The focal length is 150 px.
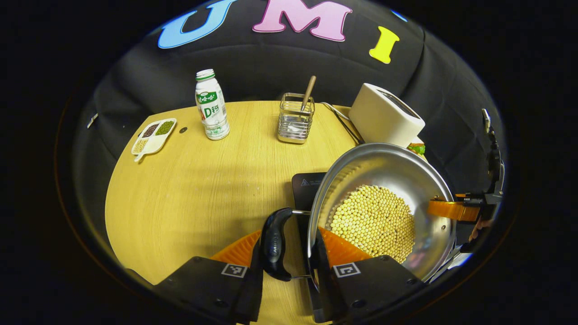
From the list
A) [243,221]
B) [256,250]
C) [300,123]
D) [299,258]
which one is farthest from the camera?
[300,123]

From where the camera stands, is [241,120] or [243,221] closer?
[243,221]

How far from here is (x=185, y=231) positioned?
0.187 meters

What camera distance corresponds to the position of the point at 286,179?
0.282 metres

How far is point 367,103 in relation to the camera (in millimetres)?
339

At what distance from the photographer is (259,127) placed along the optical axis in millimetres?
382

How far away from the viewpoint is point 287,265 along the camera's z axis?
6.96 inches

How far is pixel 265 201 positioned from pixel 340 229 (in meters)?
0.139

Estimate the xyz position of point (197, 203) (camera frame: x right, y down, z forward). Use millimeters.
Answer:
(-173, 82, 226)

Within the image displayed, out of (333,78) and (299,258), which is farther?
(333,78)

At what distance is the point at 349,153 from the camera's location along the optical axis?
16.7 cm

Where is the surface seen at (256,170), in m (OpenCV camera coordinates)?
(-0.065, 0.011, 0.290)

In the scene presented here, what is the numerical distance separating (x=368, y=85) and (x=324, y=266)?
480 mm

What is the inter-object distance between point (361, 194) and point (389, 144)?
10.0cm

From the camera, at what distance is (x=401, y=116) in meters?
0.232

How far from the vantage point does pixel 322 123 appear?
1.384ft

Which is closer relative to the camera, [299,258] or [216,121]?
[299,258]

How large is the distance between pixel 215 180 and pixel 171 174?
0.125 m

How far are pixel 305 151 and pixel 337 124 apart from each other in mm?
191

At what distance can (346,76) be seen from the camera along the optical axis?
46.1cm

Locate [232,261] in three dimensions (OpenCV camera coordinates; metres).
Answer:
(-0.038, 0.074, 0.072)

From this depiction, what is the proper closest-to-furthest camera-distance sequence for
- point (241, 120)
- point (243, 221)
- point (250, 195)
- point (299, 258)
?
point (299, 258) → point (243, 221) → point (250, 195) → point (241, 120)

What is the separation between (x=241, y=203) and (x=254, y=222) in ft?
0.149
